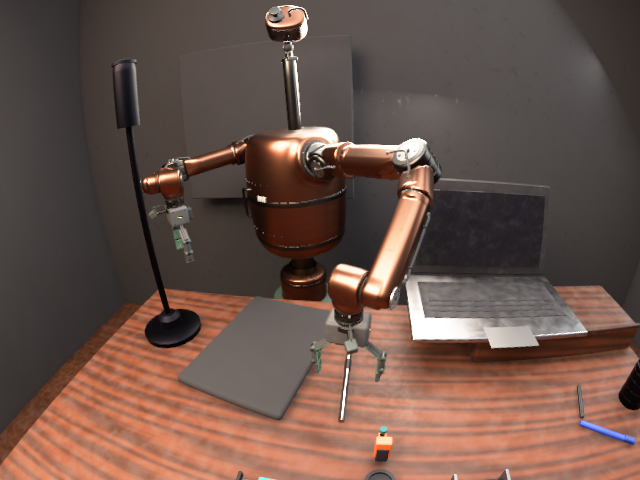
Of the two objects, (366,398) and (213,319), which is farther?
(213,319)

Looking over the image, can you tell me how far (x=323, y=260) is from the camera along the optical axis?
2057 millimetres

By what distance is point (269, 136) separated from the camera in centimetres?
112.8

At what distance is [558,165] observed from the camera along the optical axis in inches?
62.32

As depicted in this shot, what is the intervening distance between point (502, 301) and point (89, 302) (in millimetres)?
2609

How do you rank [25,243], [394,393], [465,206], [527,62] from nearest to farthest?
[394,393] → [465,206] → [527,62] → [25,243]

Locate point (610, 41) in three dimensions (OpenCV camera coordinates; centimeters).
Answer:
(176.0, -120.3, 119.7)

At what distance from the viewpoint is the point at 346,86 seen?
1501 millimetres

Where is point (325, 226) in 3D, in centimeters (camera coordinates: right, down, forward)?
(2.0, -5.0, 123.1)

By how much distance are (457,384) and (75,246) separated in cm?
244.5

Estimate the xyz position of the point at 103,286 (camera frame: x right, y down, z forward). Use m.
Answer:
(-1.721, 0.370, 2.238)

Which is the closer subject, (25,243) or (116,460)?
(116,460)

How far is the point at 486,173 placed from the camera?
168.9 centimetres

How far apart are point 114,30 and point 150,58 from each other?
420 mm

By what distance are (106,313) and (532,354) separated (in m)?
2.781

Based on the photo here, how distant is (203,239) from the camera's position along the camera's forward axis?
83.97 inches

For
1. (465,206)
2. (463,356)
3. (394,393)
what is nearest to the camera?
(394,393)

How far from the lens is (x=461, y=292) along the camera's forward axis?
1.020 metres

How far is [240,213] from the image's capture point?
2.016m

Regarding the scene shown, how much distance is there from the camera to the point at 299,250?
4.074 ft

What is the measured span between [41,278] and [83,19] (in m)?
1.854

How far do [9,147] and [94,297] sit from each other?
4.255ft

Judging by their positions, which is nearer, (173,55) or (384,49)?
(384,49)
